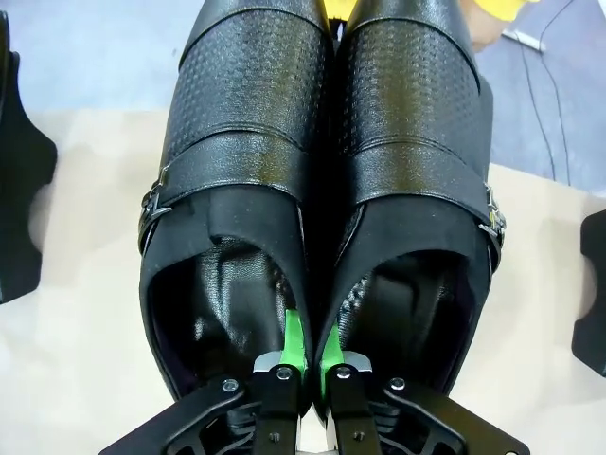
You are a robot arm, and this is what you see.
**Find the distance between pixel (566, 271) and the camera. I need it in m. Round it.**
0.30 meters, roughly.

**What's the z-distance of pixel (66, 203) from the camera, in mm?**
310 millimeters, roughly.

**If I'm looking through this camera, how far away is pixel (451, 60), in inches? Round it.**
Looks like 5 inches.

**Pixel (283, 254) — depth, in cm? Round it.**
It's 11 centimeters away.

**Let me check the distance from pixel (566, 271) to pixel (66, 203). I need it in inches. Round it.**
Roughly 22 inches.

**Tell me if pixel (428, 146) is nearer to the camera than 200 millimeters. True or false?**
True

